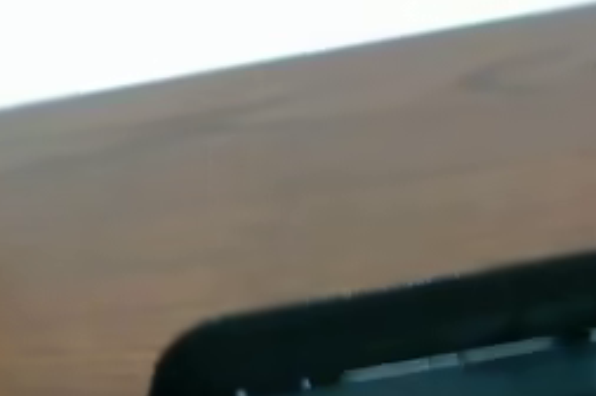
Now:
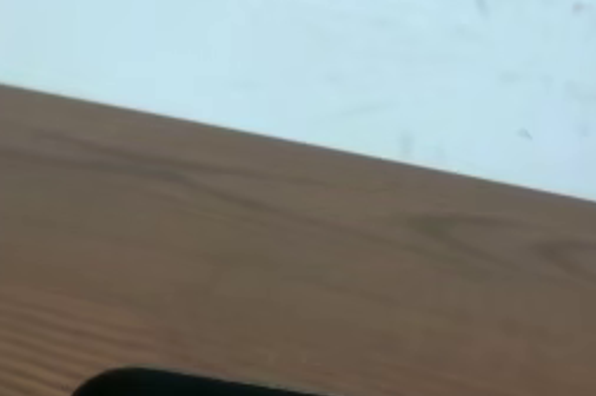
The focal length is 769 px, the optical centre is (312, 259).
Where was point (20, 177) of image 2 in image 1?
[69, 183]
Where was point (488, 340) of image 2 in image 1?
[571, 175]
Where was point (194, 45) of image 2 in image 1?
out of view
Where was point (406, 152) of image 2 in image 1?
[433, 17]
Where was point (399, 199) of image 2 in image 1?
[439, 67]
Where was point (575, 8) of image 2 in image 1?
out of view
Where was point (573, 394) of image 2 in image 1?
out of view
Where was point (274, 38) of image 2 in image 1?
out of view
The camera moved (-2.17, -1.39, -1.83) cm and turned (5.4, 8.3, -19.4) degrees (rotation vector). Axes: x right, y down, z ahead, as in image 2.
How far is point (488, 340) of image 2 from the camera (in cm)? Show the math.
In image 1: (571, 175)
Lens distortion: small
Without the rotation = (571, 175) rotated by (-5.4, -8.3, 19.4) degrees = (454, 317)
Disparity in x = 454 - 488 = -34 px
Pixels from centre = 454 - 312 = 142 px
Depth = (focal length * move right - pixels from centre * move ahead) / disparity = (769 * (-2.17) - 142 * (-1.83)) / (-34) = (-1668.73 - (-259.86)) / (-34) = -1408.87 / (-34) = 41.4 cm
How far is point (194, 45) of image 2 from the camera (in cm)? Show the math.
In image 1: out of view, so can't triangulate
Depth ≈ 59.9 cm
